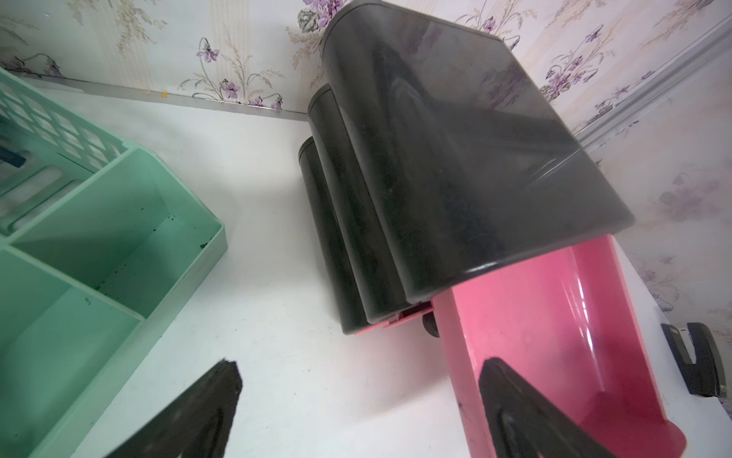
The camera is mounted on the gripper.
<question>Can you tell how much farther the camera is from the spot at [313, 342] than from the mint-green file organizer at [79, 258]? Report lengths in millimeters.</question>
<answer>70 mm</answer>
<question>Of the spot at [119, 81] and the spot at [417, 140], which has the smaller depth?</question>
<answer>The spot at [417, 140]</answer>
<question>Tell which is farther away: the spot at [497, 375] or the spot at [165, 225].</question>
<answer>The spot at [165, 225]</answer>
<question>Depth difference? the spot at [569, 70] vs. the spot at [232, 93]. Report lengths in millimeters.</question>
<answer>119 mm</answer>
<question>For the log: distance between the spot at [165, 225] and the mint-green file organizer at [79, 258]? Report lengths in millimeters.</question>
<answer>69 mm</answer>
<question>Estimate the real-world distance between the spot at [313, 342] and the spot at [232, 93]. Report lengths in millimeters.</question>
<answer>316 mm</answer>
